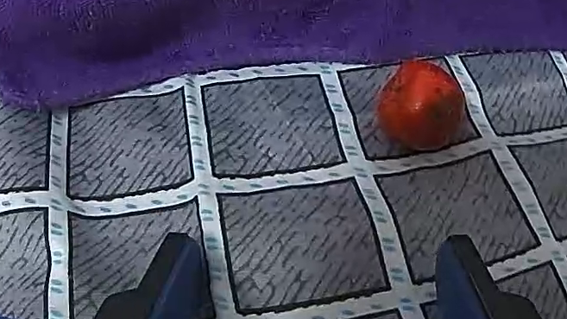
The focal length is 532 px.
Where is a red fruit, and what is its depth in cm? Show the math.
Position in the image: (420, 104)
Opposite edges: (421, 59), (421, 152)
Span in pixels = 152 - 59 = 93 px
Real span ≈ 2.5 cm
Distance = focal length · real span / span in pixels = 532 · 2.5 / 93 = 14.3 cm
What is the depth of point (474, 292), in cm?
9.0
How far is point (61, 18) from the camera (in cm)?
12.8
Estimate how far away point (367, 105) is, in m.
0.157
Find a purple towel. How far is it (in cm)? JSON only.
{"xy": [398, 18], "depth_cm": 15.7}
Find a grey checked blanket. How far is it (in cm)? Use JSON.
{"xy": [296, 202], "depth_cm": 13.2}
